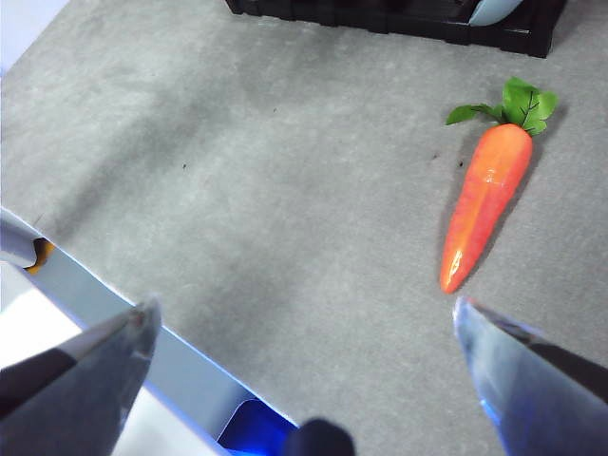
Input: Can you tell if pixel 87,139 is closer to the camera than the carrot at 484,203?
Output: No
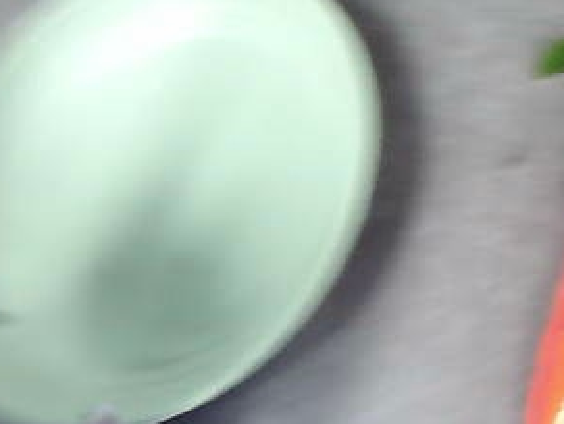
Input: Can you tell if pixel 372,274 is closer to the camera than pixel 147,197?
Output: Yes
